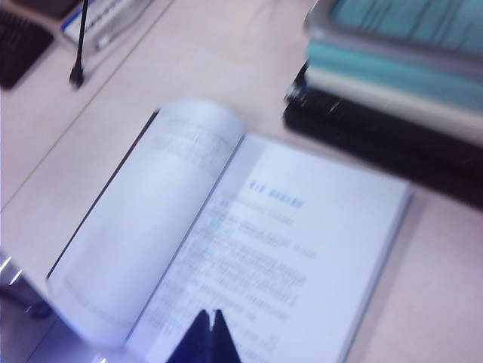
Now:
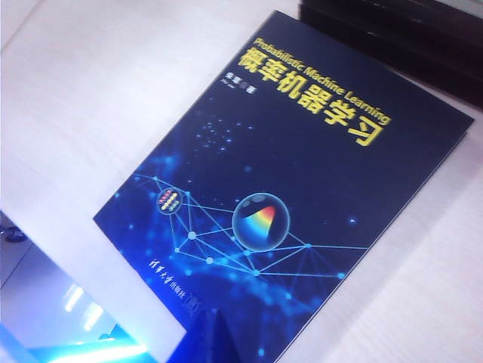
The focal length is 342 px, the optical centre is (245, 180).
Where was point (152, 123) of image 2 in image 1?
hidden
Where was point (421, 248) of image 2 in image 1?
[395, 318]
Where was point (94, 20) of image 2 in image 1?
[123, 129]
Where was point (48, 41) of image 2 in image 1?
[85, 147]
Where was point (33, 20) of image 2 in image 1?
[73, 129]
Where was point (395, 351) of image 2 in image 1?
out of view
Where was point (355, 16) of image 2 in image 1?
[325, 124]
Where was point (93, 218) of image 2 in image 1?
hidden
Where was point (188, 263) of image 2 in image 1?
hidden
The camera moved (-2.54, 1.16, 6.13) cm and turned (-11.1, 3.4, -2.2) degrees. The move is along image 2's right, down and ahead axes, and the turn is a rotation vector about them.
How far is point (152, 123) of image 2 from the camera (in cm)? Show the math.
In image 1: hidden, so can't triangulate
Estimated depth ≈ 34.6 cm
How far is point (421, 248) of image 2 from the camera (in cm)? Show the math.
In image 1: (395, 318)
Lens distortion: small
Corrected for the turn = (395, 318) rotated by (11.1, -3.4, 2.2) degrees = (360, 248)
Shift in x = 360 - 421 = -61 px
Pixels from centre = 360 - 245 = 115 px
Depth = (focal length · move right - pixels from centre · move ahead) / shift = (342 · (-2.54) - 115 · 6.13) / (-61) = (-868.68 - 704.95) / (-61) = -1573.63 / (-61) = 25.8 cm
